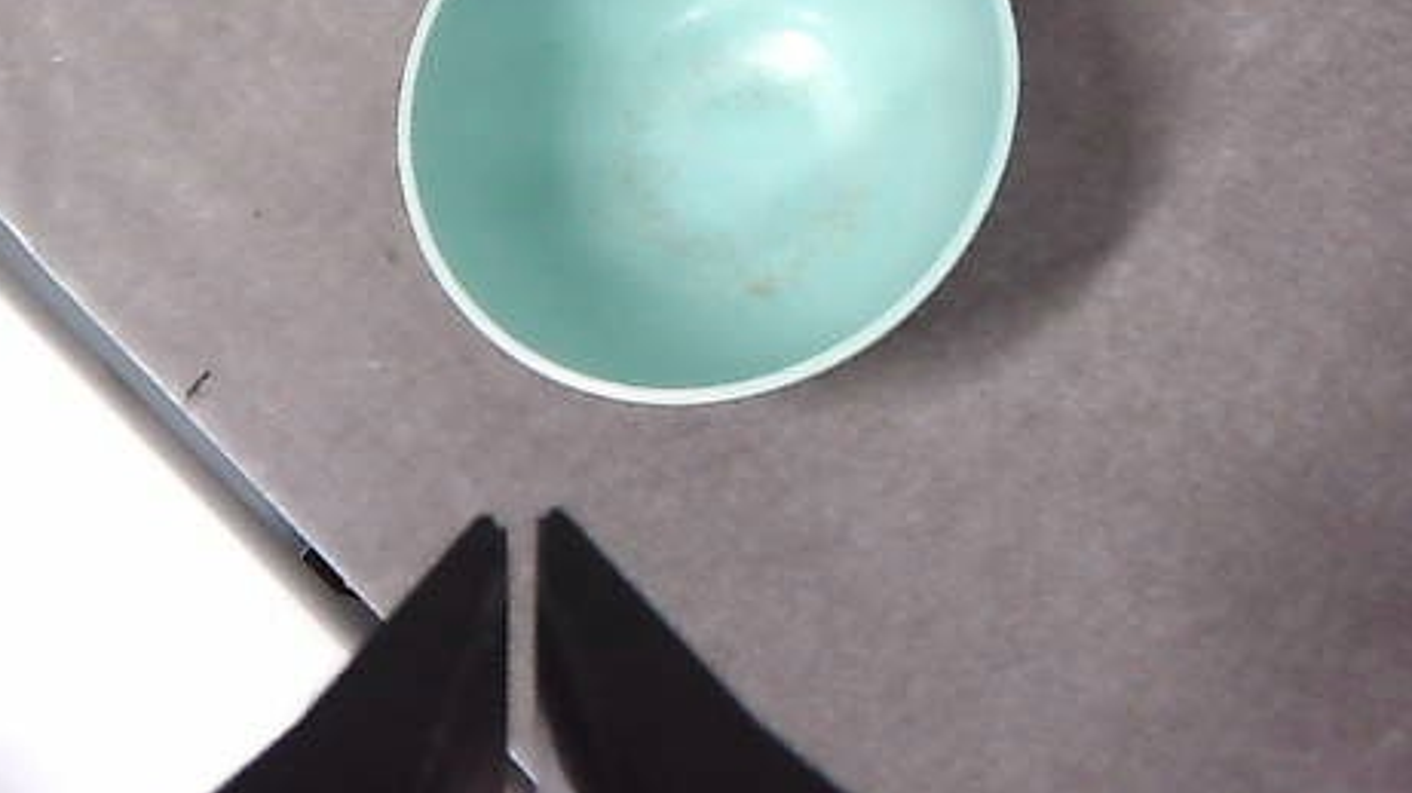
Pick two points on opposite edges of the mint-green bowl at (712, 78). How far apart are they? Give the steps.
Real size ~ 12.0 cm
Edges: (402, 105), (1015, 105)
Size in the image = 1015 - 402 = 613 px
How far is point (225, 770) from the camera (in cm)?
31.8
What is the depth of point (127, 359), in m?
0.358
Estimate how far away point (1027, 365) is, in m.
0.282
